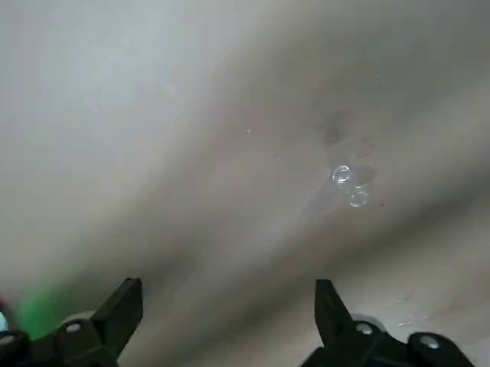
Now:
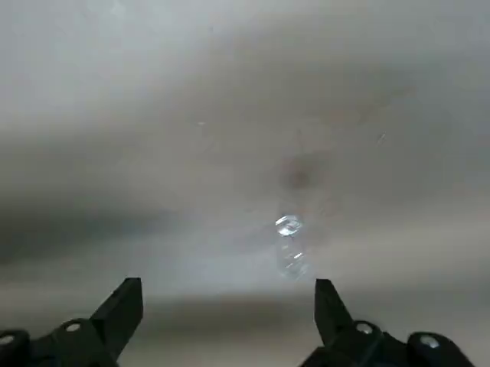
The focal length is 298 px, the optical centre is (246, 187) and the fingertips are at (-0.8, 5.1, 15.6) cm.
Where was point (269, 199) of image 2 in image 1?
[318, 162]
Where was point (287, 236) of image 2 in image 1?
[344, 182]
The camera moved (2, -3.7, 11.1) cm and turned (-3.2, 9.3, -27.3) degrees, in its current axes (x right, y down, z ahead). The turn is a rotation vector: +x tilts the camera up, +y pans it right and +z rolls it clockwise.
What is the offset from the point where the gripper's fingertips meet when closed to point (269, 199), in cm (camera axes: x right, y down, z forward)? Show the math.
Match in image 1: (318, 162)
Lens distortion: small
With the camera's turn undone = (318, 162) rotated by (3.2, -9.3, 27.3) degrees = (277, 171)
Parallax in y = 171 − 199 = -28 px
Pixels from centre = 171 − 187 = -16 px
Depth = (focal length × move down − pixels from centre × move ahead) ÷ parallax = (298 × (-3.7) − (-16) × 11.1) ÷ (-28) = (-1102.6 − (-177.6)) ÷ (-28) = -925 ÷ (-28) = 33.0 cm
Right of the camera = (x − centre x) × depth ÷ focal length = (269 − 246) × 33.0 ÷ 298 = 2.5 cm
Down from the camera = (y − centre y) × depth ÷ focal length = (199 − 187) × 33.0 ÷ 298 = 1.3 cm
Offset = (right, down, depth) − fingertips = (2.5, 1.3, 33.0) − (-0.8, 5.1, 15.6) = (3.3, -3.8, 17.4) cm
Between the fingers? no
